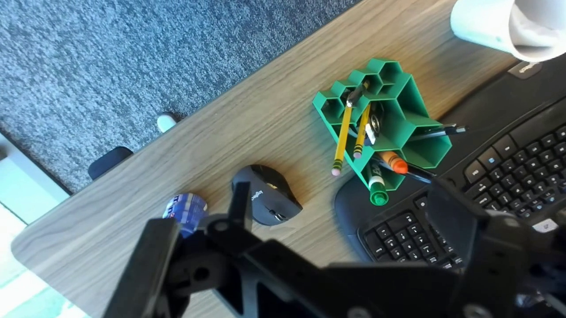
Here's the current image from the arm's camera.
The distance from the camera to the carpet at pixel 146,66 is 109.1 cm.
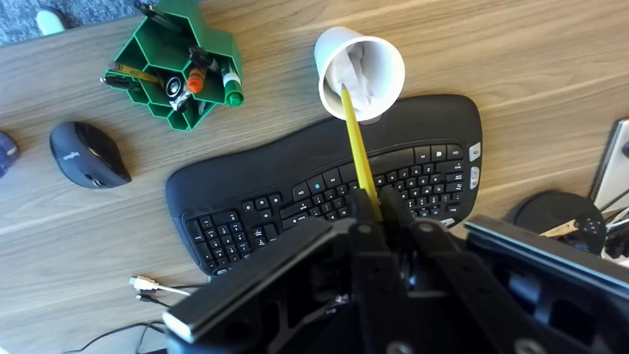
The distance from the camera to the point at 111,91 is 43.6 cm.
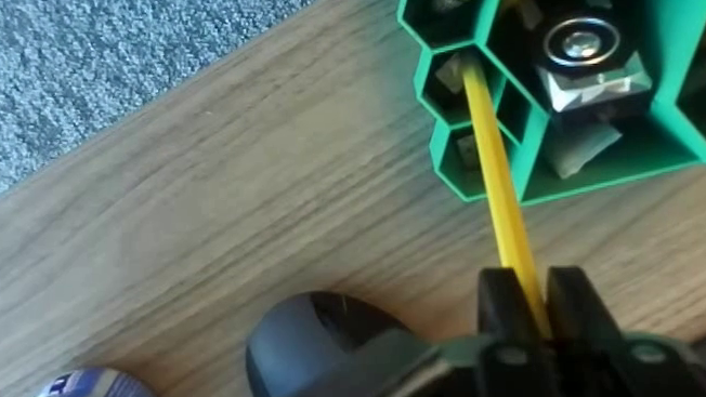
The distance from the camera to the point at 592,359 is 13.4 cm.
